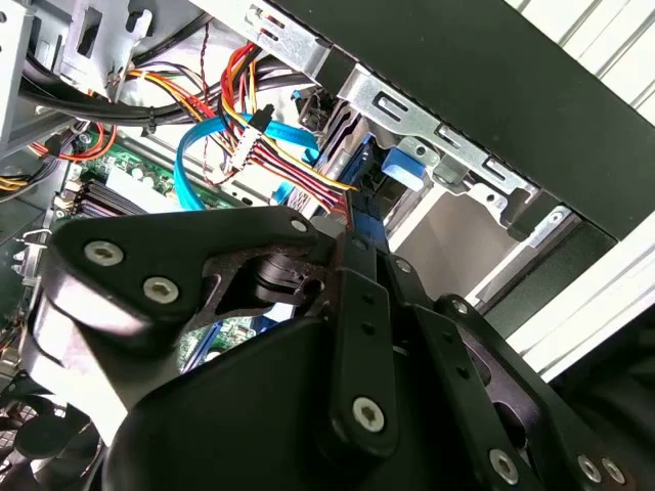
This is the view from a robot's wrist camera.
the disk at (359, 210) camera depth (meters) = 0.15
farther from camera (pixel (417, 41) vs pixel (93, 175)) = pixel (93, 175)
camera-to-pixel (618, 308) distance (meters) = 0.39
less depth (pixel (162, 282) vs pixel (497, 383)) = pixel (162, 282)
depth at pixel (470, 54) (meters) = 0.12
